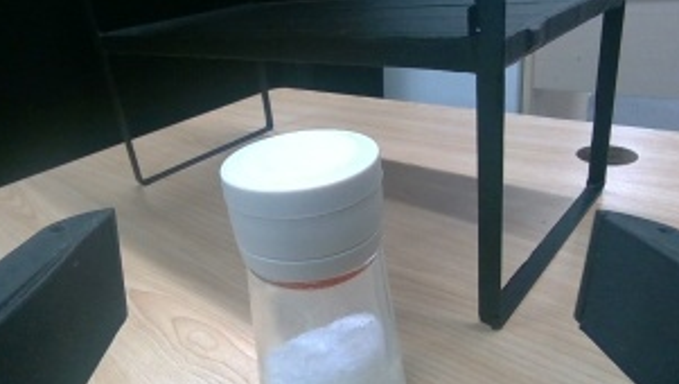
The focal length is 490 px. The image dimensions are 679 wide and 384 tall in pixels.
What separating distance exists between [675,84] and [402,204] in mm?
1304

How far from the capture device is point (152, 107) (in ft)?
4.315

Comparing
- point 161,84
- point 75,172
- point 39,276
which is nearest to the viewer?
point 39,276

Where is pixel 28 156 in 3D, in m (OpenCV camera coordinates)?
(-0.816, -0.092, 1.223)

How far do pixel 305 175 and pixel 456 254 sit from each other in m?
0.211

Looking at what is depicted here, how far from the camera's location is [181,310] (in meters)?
0.309

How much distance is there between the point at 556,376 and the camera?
0.240 meters

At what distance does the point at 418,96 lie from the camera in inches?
71.74

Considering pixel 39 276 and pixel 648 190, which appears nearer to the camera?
pixel 39 276

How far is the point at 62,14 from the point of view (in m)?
1.205

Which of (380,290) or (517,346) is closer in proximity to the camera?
(380,290)

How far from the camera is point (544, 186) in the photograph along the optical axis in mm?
413

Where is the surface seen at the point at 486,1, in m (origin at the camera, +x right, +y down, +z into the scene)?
(0.058, -0.077, 0.201)

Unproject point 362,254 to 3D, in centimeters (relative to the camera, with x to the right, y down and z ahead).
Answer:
(0.7, 2.1, 16.5)

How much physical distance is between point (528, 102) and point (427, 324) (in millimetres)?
1488

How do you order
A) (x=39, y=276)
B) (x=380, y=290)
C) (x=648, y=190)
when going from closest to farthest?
(x=39, y=276) < (x=380, y=290) < (x=648, y=190)

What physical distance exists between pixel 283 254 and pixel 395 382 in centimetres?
8.3

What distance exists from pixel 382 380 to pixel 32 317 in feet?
0.493

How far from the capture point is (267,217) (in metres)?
0.151

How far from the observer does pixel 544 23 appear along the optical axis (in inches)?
9.49

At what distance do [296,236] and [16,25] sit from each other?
1.320 m

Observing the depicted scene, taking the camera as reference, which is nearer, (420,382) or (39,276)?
(39,276)

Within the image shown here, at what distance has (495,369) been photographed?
247 mm
